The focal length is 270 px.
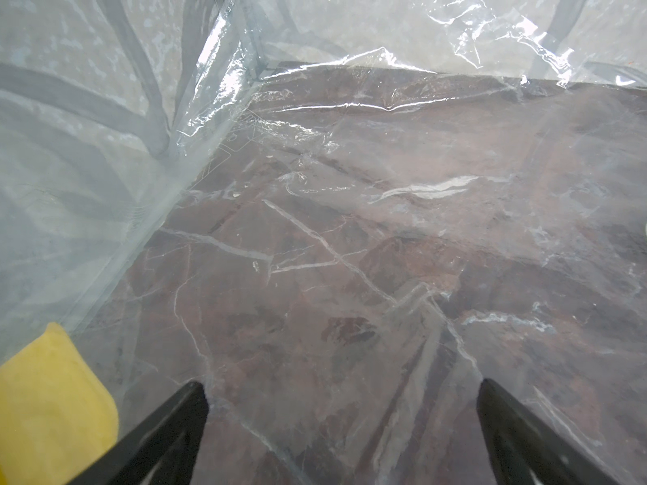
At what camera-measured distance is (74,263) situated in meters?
0.258

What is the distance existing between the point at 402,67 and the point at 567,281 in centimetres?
29.4

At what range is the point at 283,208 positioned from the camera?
0.773ft

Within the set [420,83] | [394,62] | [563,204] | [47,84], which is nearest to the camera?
[563,204]

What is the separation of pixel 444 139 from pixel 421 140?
0.88 inches

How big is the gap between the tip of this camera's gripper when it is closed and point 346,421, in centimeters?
6.7

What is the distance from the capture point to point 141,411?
0.165 meters

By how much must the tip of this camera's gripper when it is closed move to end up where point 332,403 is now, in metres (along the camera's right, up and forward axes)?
(-0.002, -0.035, 0.058)

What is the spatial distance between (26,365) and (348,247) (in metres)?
0.198

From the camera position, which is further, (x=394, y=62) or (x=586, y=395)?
(x=394, y=62)

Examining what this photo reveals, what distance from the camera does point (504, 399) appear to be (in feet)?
0.253

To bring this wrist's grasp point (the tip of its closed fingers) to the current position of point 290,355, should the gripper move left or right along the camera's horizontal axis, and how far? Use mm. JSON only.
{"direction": "left", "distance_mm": 27}

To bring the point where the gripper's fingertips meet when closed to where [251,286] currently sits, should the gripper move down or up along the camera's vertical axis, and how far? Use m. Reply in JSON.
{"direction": "up", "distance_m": 0.020}

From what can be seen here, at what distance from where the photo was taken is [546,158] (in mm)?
229

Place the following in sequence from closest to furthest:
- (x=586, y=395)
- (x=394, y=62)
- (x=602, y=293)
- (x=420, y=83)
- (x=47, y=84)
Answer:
(x=586, y=395) < (x=602, y=293) < (x=47, y=84) < (x=420, y=83) < (x=394, y=62)

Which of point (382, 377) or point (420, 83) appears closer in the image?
point (382, 377)

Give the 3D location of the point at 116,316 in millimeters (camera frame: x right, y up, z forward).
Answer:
(-143, -48, 201)

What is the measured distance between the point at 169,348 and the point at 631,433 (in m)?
0.261

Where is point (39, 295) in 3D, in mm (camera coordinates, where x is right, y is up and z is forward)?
(-232, -41, 240)

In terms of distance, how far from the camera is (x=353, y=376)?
0.521ft

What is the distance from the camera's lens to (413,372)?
6.11 inches

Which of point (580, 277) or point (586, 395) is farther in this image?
point (580, 277)

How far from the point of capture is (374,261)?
0.647ft

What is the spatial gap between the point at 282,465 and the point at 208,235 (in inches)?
6.31

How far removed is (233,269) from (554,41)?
1.367ft

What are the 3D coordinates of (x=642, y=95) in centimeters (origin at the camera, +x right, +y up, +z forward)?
(33.7, 14.6, 26.0)

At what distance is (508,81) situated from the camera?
29.7 cm
